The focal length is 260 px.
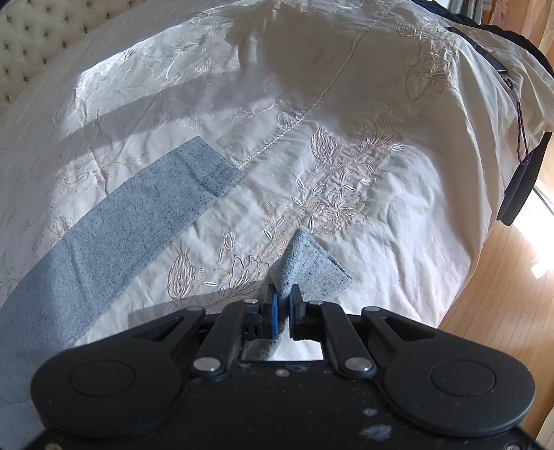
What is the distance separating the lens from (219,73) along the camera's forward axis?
46.1cm

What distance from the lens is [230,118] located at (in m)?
0.402

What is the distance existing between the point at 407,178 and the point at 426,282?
0.442 feet

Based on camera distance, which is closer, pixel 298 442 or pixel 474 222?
pixel 298 442

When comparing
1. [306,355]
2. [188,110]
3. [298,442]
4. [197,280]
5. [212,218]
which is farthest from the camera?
[188,110]

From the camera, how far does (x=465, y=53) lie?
25.3 centimetres

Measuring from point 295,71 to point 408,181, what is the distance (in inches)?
11.75

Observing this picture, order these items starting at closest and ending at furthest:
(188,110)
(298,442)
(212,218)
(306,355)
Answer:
(298,442) < (306,355) < (212,218) < (188,110)

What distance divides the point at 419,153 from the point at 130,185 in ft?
1.417

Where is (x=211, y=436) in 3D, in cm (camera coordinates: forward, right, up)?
(3.5, -1.4, -3.8)

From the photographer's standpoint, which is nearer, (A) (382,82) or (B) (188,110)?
(A) (382,82)

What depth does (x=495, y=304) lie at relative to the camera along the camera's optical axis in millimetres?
742

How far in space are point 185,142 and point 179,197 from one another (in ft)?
0.370

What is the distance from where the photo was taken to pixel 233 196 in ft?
1.083

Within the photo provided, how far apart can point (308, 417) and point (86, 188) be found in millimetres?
491

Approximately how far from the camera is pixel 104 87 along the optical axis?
1.832 ft

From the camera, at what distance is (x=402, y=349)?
60mm

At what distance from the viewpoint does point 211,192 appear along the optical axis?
1.092ft

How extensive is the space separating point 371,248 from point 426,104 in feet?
0.749

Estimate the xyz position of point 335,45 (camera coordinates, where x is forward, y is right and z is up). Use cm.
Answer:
(37.3, 9.1, 32.8)

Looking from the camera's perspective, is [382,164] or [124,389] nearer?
[124,389]

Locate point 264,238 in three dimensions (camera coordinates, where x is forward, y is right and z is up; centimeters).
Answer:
(30.0, -2.4, -1.2)

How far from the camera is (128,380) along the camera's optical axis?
0.144 ft
